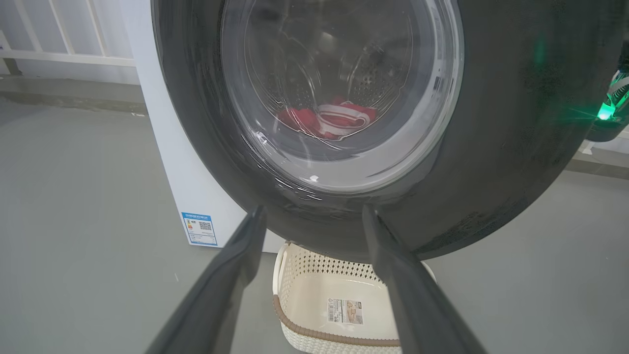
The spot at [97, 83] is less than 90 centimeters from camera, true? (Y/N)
N
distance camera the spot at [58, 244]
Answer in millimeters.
607
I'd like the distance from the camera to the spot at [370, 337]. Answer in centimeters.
51.8
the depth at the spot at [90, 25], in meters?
1.040
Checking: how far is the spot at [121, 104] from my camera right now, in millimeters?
1174
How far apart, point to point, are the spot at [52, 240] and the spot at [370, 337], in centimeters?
86.8
